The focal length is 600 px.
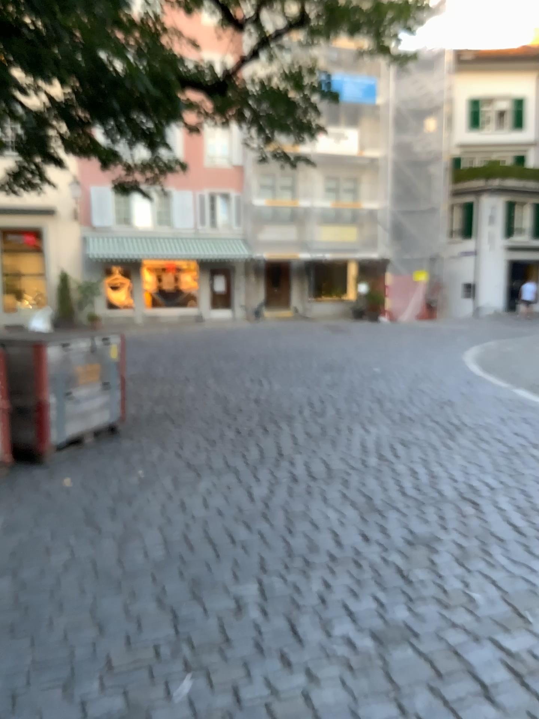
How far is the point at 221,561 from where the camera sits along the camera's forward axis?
10.2ft

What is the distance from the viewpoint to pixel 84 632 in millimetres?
2473

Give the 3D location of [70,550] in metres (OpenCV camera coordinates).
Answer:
(-1.07, 1.08, 3.26)

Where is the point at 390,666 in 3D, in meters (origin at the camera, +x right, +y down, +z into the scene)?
(0.45, 1.16, 2.22)

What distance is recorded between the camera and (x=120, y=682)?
2.15 m

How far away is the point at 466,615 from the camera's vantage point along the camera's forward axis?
2.57 metres

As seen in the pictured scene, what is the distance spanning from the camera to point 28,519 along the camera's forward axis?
12.1ft

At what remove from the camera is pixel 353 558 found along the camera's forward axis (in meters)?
3.13

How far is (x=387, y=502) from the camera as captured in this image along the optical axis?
396cm

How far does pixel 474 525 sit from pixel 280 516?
1.16m

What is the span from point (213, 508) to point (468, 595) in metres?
1.72

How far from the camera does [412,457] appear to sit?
16.3ft

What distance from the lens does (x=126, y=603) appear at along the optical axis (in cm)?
270

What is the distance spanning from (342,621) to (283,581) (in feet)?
1.43

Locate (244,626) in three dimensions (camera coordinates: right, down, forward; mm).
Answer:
(-100, 1141, 2502)
